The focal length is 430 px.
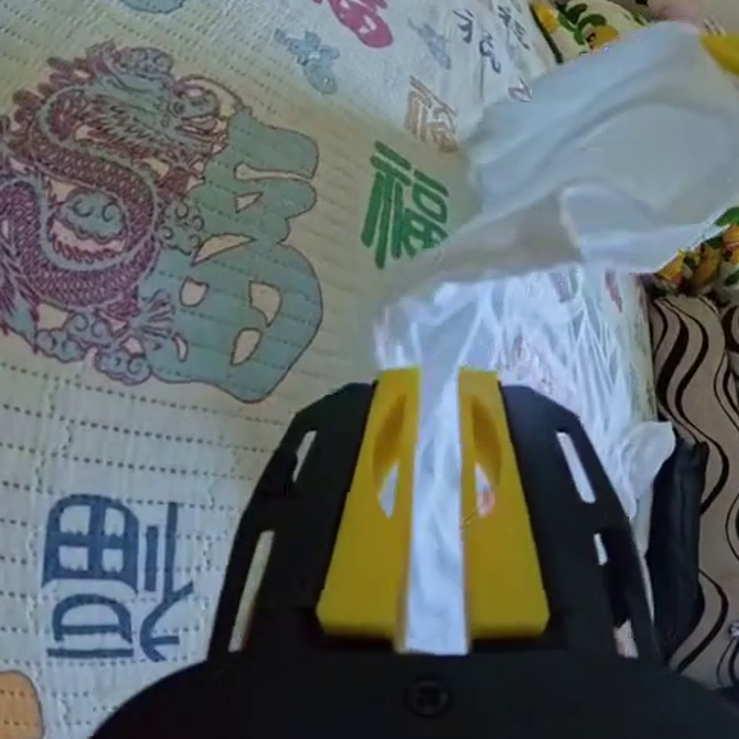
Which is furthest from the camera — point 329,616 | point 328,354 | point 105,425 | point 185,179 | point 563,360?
point 563,360

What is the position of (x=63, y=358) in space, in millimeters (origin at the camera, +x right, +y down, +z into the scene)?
(-127, -4, 155)

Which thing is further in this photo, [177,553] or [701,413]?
[701,413]

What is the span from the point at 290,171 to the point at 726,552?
1170 millimetres

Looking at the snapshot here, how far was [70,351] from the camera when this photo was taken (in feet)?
0.516

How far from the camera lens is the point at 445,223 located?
0.349 meters

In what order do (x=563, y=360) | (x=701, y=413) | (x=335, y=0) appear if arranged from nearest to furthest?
(x=335, y=0) → (x=563, y=360) → (x=701, y=413)

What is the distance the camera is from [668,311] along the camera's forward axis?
1007 millimetres

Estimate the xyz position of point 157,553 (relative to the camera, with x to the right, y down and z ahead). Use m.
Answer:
(-0.094, 0.078, 0.167)

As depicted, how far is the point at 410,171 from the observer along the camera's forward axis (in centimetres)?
33.0

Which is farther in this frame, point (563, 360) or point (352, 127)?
point (563, 360)

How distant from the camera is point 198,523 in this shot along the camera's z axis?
0.182 meters

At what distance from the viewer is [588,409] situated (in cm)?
51.8

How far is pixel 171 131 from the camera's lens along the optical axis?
196 millimetres

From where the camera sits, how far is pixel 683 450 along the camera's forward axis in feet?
2.036

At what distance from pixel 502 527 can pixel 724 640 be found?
1183mm

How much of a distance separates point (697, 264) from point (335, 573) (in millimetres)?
1405

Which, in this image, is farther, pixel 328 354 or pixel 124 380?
pixel 328 354

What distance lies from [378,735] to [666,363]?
47.79 inches

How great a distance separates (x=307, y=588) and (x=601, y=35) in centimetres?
142.4

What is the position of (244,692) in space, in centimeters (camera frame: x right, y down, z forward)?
(-1.9, 4.4, 4.9)

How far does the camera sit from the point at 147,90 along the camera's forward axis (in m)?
0.187

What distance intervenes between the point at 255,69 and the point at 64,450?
243 mm
